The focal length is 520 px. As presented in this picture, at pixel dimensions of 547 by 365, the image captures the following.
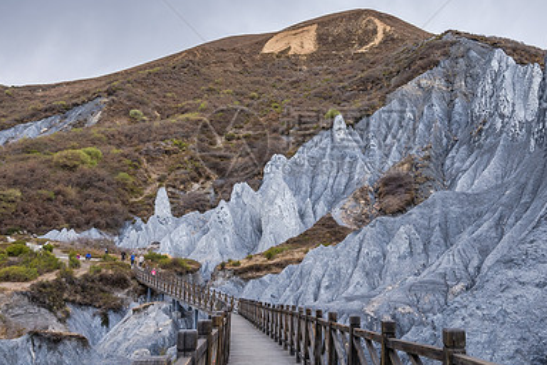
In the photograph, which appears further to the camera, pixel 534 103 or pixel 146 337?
pixel 534 103

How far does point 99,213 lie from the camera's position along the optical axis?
53.0 meters

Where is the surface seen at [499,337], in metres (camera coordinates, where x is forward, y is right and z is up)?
(8.21, 3.61, -2.43)

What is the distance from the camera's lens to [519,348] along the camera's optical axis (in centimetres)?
780

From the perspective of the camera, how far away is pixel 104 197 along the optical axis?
2192 inches

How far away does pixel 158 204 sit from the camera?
54.7m

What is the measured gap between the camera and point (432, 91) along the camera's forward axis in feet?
188

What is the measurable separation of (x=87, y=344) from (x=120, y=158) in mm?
48985

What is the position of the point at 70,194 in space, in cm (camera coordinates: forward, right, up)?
(5299, -1978, -99)

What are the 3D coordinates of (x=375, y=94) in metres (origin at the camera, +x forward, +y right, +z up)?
(70.50, 14.36, 12.29)

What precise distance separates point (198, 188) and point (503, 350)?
193ft

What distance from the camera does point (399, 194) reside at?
42.1 metres

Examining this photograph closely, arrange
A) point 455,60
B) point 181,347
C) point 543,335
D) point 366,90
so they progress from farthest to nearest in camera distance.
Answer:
point 366,90, point 455,60, point 543,335, point 181,347

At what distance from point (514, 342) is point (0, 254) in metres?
27.9

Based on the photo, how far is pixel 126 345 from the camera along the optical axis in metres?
20.3

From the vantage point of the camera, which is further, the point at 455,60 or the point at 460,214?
the point at 455,60

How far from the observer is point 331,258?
29.1m

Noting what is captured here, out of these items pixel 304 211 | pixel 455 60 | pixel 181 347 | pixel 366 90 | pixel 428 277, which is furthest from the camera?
pixel 366 90

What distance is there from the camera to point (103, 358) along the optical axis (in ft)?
61.8

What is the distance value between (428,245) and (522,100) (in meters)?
19.2

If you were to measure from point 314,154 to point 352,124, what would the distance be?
9.35 m

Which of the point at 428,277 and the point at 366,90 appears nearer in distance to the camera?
the point at 428,277

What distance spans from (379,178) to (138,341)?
30.8 m
